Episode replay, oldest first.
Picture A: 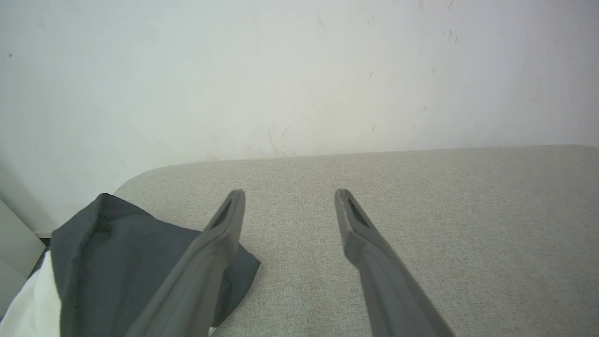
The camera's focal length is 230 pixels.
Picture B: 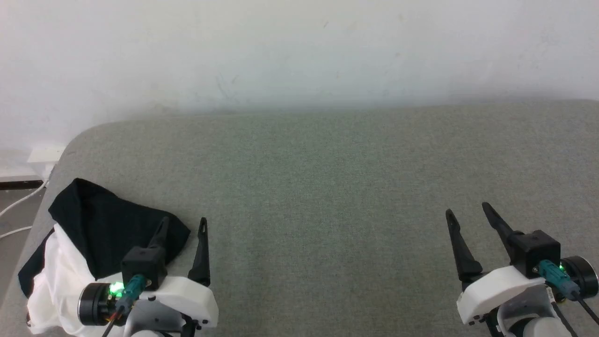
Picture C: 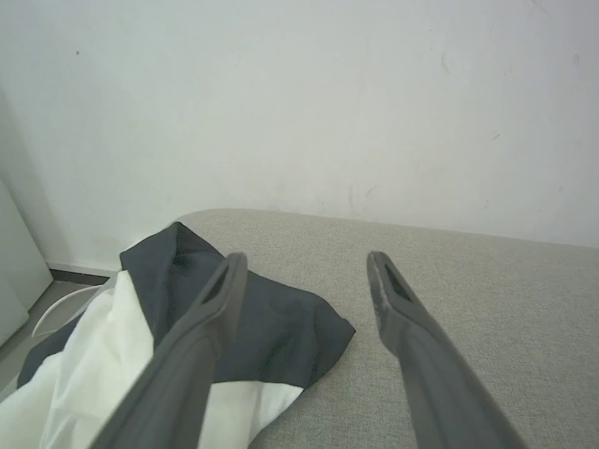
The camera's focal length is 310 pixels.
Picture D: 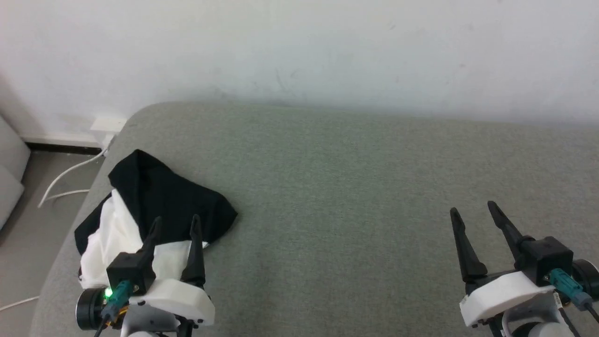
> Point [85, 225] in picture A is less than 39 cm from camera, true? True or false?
true
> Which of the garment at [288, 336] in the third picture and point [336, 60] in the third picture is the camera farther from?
point [336, 60] in the third picture
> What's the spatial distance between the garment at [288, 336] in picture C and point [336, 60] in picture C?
44.7 cm
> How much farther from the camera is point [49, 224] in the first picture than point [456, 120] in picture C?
20.0 cm
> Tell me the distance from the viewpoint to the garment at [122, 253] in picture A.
20.4 cm
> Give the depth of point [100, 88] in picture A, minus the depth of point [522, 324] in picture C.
21.4 cm
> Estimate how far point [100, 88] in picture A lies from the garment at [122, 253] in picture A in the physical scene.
46.8 cm
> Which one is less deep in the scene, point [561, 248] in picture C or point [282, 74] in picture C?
point [561, 248] in picture C
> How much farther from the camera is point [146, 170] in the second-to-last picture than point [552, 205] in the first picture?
36.9 cm
